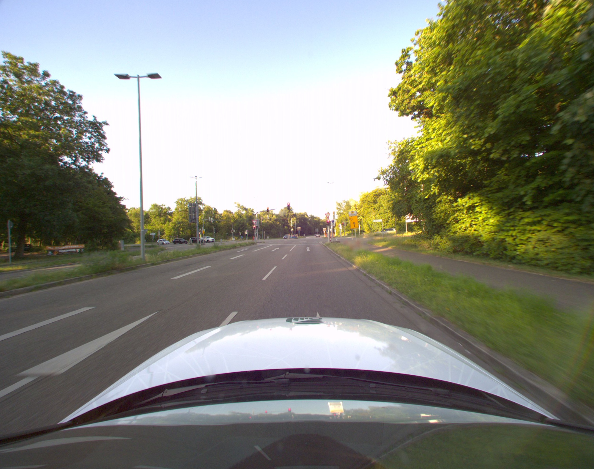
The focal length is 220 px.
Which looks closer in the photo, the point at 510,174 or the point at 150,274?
the point at 510,174

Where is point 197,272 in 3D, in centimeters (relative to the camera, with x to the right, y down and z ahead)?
(-428, 161, 919)

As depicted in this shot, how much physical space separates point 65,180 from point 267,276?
22614 mm

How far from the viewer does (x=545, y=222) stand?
22.7ft

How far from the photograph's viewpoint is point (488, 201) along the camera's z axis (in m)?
9.22

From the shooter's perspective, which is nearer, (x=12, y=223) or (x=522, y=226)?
(x=522, y=226)

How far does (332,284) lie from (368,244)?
1659 cm

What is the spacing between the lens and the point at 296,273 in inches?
328

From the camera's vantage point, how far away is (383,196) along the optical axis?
233 ft

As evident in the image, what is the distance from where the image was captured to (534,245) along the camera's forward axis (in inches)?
290

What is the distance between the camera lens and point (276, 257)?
14558mm

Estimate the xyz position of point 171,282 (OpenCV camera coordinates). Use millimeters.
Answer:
(-4171, 1590, 7180)

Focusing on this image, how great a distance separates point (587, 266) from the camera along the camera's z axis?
611 cm

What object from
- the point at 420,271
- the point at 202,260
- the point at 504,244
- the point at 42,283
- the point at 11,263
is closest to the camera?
the point at 420,271

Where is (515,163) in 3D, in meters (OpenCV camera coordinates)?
(7.91, -2.53, 8.20)

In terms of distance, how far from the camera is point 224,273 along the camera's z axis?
8766mm

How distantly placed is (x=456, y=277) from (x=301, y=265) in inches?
246

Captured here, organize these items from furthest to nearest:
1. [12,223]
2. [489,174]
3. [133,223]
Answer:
[133,223], [12,223], [489,174]

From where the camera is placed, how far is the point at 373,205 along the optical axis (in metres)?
73.3

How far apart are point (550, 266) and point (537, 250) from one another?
58 cm

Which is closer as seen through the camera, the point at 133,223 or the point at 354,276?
the point at 354,276

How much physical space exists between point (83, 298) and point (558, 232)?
44.4 feet

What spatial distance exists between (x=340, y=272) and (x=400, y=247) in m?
9.68
